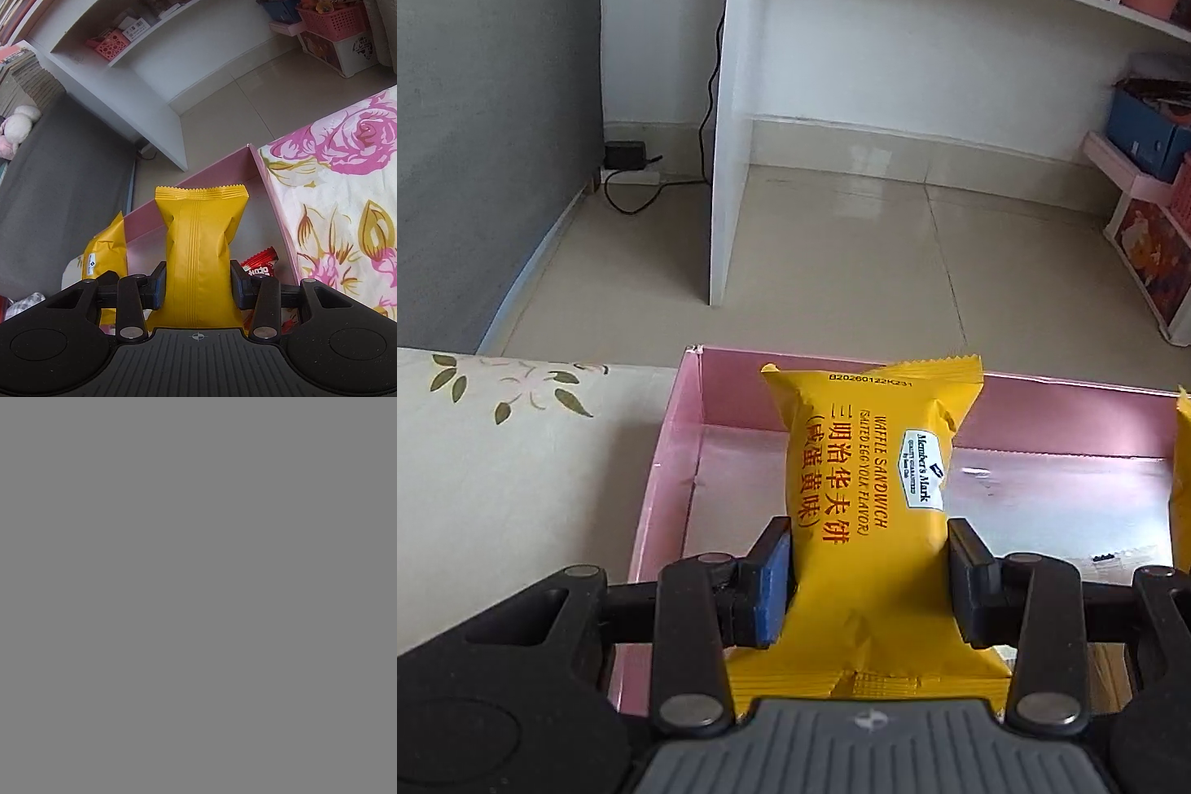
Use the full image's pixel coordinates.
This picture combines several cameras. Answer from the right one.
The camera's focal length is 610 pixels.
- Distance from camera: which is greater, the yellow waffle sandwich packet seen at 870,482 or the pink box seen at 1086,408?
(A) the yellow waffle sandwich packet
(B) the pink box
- B
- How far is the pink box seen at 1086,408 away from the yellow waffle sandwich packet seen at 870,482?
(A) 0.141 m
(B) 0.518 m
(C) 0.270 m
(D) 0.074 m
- A
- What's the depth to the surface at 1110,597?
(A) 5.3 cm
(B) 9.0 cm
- B
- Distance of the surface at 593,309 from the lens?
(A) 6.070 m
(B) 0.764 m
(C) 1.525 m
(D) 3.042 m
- B
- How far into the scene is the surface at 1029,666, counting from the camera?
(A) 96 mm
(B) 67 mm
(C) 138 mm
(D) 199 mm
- B
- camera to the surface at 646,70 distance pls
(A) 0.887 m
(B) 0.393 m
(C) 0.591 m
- A
